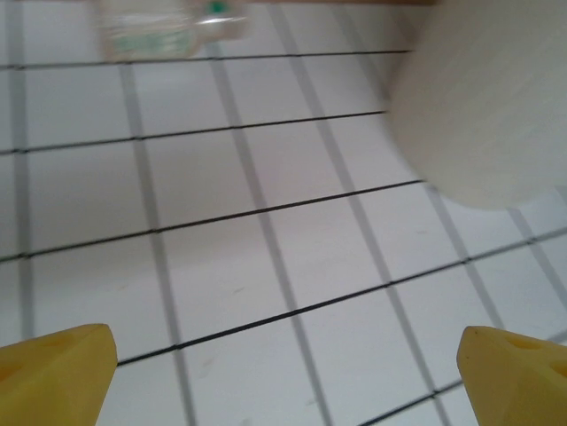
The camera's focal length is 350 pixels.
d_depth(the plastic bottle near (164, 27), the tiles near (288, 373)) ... 3 inches
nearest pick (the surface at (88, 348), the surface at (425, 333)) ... the surface at (88, 348)
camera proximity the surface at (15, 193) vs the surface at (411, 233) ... the surface at (15, 193)
